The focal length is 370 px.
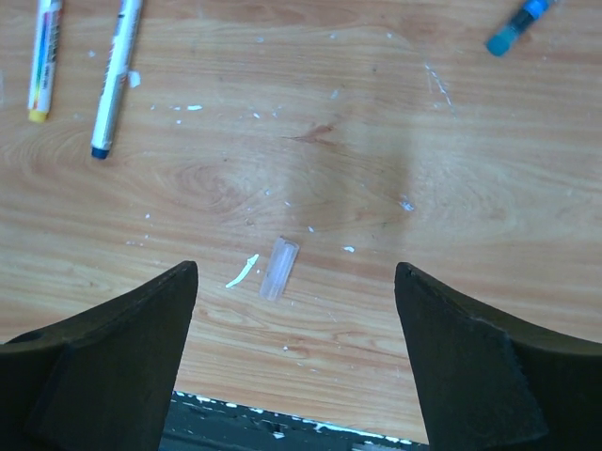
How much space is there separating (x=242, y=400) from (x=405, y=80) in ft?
0.80

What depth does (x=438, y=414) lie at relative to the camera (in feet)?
0.34

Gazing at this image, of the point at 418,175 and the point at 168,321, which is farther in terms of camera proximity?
the point at 418,175

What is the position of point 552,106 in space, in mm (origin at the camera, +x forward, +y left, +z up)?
(185, -130, 60)

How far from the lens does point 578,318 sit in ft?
0.70

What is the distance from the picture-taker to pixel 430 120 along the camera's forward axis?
0.643 ft

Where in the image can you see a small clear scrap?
[278,268]

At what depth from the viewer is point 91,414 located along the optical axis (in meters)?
0.07

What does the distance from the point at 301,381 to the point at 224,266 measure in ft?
0.33

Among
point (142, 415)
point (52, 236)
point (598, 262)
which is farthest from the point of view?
point (52, 236)

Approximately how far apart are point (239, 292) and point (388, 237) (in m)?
0.10

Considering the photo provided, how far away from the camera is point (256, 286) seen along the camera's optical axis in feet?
0.80

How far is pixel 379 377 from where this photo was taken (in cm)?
24.7

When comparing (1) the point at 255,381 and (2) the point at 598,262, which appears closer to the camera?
(2) the point at 598,262

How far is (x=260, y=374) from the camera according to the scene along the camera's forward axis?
263 mm

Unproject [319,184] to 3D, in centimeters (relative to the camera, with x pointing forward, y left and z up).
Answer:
(21.6, -1.2, 2.3)

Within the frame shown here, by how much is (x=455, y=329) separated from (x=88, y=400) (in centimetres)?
8.6

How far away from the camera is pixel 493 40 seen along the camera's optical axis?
177mm
